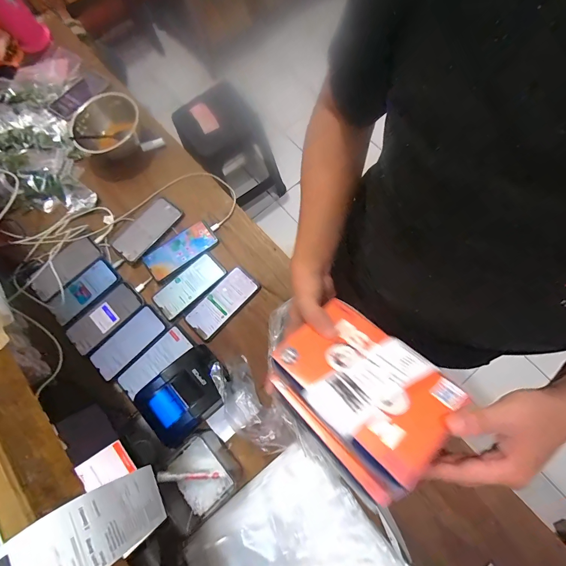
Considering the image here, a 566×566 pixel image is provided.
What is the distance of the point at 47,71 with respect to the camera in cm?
89.7

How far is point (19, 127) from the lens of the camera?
32.46 inches

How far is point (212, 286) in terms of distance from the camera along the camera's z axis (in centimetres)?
68.5

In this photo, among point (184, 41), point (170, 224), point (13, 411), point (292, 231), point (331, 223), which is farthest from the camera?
point (292, 231)

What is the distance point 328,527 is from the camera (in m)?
0.529

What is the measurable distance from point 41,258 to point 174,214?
0.322 metres

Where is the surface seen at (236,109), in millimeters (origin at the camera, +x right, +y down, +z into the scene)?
(-180, -664, 1213)

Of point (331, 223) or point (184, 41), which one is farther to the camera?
point (184, 41)

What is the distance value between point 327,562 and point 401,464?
0.373 m

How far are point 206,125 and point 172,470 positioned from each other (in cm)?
109.9

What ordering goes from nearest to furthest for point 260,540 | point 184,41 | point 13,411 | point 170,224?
point 13,411
point 260,540
point 170,224
point 184,41

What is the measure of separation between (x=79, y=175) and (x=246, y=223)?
17.99 inches

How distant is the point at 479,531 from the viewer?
54.7 cm

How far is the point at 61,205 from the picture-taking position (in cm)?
80.8

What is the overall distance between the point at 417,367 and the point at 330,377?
8.5 centimetres

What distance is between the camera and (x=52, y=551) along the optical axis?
225 mm

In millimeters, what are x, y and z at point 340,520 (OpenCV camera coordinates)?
(97, 403, 536)

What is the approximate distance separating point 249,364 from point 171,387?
15.3 cm

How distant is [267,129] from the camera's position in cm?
140.9

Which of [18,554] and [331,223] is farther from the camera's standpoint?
[331,223]

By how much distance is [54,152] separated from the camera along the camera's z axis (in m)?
0.806

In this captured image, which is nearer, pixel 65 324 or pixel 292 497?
pixel 292 497

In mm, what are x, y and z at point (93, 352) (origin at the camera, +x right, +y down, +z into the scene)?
(-398, 146, 663)
